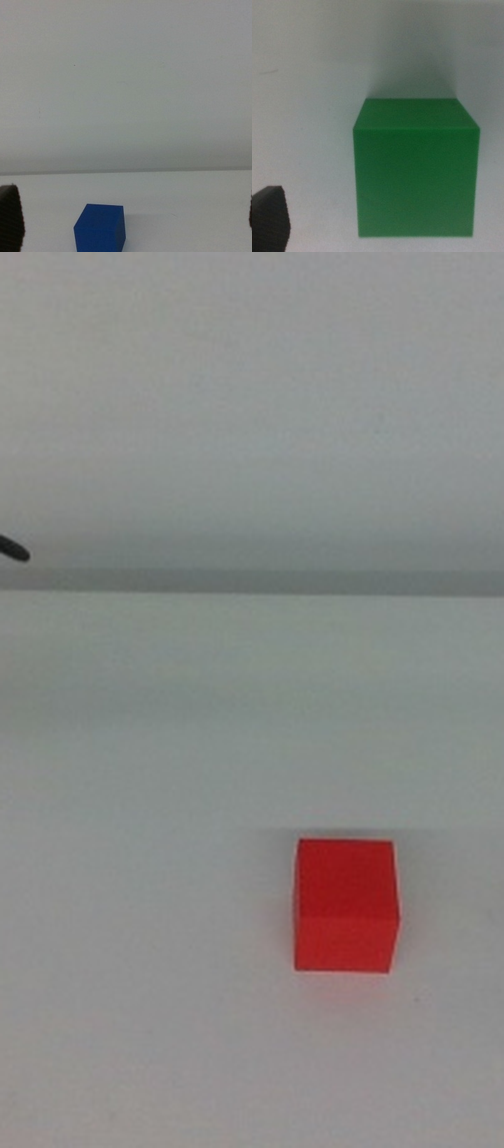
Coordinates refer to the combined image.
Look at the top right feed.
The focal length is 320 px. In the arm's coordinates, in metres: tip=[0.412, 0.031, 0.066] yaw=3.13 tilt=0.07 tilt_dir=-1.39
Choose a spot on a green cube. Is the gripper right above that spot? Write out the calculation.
Green cube: pixel (416, 168)
Spot straight below the gripper: (409, 183)
Offset right in the image ≈ 0.004 m
Offset up in the image ≈ 0.007 m
Image right, in the arm's axes = (cos(yaw), sin(yaw)) = (cos(3.13), sin(3.13)) = (-1.000, 0.012)
Image up, in the arm's axes = (-sin(yaw), cos(yaw)) = (-0.012, -1.000)
Move = offset right × image right + offset up × image up = 0.004 × (-1.000, 0.012) + 0.007 × (-0.012, -1.000) = (-0.004, -0.007) m
Goal = tip + move = (0.412, 0.031) + (-0.004, -0.007) = (0.408, 0.024) m
Distance to move = √((-0.004)² + (-0.007)²) = 0.008 m
Lined up (within 0.02 m)? 0.008 < 0.02, so yes
